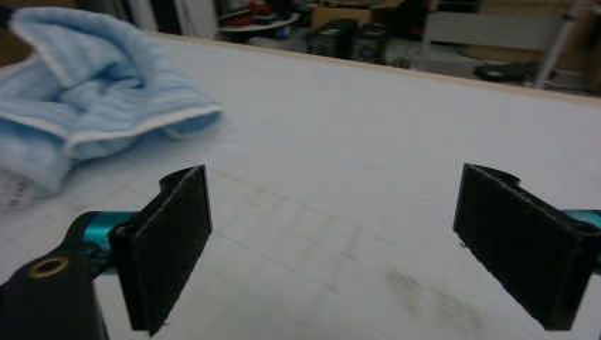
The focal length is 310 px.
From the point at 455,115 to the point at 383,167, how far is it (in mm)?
120

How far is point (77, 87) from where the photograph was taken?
29.9 cm

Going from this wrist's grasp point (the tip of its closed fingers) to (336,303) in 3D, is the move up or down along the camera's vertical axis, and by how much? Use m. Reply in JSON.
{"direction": "down", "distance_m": 0.062}

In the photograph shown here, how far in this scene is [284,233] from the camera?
19.6cm

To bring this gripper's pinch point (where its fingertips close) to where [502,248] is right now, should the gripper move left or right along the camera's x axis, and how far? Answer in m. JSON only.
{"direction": "right", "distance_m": 0.044}

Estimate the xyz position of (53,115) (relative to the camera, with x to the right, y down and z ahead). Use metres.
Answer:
(-0.199, -0.044, 0.246)

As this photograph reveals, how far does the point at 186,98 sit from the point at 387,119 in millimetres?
190

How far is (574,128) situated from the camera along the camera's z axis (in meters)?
0.278

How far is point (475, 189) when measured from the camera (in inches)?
3.60

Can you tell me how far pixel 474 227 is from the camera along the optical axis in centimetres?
9.2

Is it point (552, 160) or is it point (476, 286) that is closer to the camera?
point (476, 286)

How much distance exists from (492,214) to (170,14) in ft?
4.794

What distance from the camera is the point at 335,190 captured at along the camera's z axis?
225mm

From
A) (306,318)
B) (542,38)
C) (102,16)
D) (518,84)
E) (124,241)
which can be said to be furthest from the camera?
(518,84)

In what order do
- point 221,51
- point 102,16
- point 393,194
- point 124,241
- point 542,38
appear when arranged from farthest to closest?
1. point 542,38
2. point 221,51
3. point 102,16
4. point 393,194
5. point 124,241

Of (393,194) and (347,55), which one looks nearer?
(393,194)

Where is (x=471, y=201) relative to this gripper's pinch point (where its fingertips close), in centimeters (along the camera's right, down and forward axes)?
(4.3, 0.3, -1.9)

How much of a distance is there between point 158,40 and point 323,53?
1.241 metres

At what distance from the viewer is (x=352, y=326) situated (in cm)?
14.8

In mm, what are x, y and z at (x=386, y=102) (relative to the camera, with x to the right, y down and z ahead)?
(93, -72, 333)

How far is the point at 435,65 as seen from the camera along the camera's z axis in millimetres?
2129

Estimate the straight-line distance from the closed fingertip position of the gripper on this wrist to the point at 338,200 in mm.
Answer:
107

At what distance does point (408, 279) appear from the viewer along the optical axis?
6.54 inches

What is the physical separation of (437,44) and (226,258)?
2.761 m

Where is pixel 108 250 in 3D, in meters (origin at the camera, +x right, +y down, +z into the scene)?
(-0.042, 0.018, 0.067)

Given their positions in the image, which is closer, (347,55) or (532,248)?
(532,248)

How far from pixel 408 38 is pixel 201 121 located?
2.465 metres
